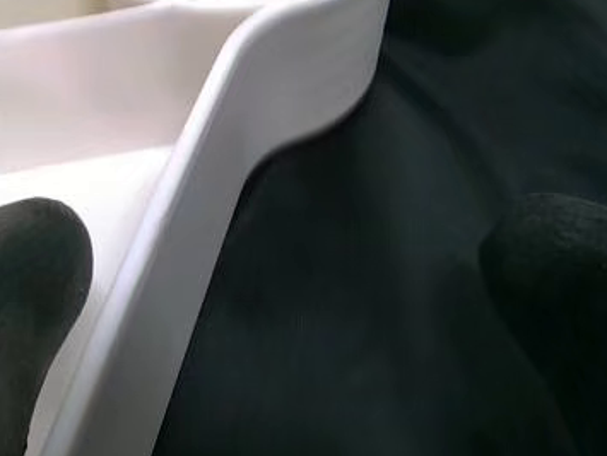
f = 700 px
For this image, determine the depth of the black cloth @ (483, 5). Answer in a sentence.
The black cloth @ (483, 5) lies at roughly 14.9 centimetres from the camera.
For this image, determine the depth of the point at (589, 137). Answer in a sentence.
The point at (589, 137) lies at roughly 13.6 centimetres from the camera.
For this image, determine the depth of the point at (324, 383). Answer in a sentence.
The point at (324, 383) lies at roughly 10.7 centimetres from the camera.
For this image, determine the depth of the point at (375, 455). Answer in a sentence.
The point at (375, 455) lies at roughly 10.2 centimetres from the camera.
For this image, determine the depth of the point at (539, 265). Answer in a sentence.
The point at (539, 265) lies at roughly 9.5 centimetres from the camera.
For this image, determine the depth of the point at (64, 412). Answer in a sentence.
The point at (64, 412) lies at roughly 7.0 centimetres from the camera.
